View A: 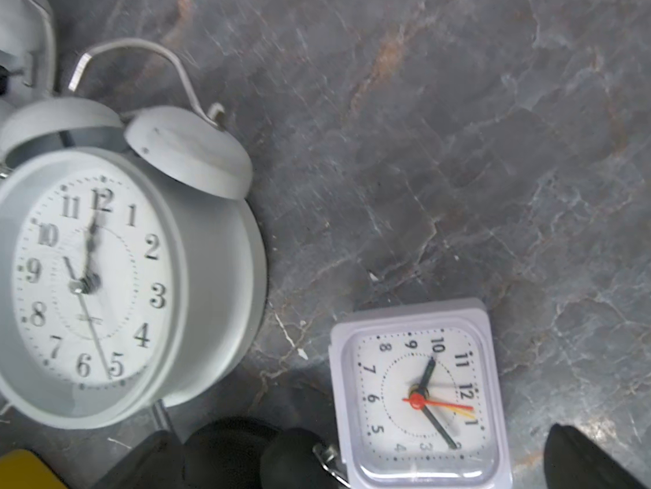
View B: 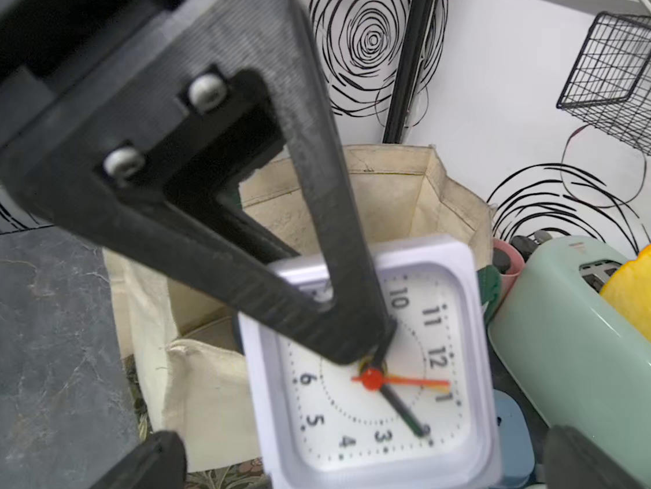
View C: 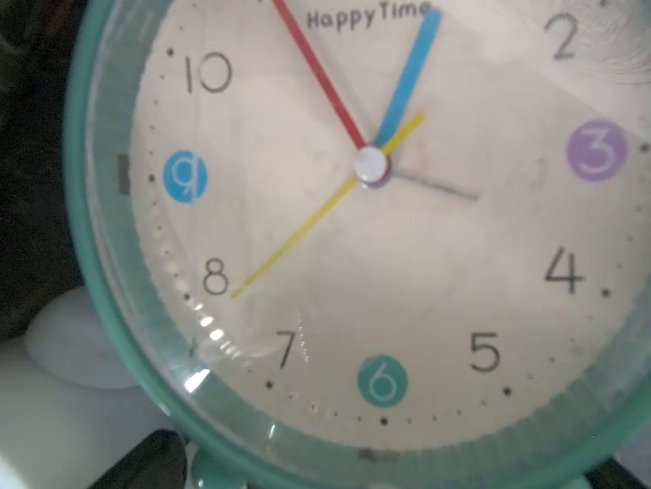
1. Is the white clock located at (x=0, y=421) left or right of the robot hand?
Left
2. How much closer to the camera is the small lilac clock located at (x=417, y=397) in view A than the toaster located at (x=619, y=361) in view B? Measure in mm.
226 mm
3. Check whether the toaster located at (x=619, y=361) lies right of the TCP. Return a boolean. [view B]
True
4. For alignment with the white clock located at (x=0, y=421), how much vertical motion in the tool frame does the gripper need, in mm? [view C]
Up 15 mm
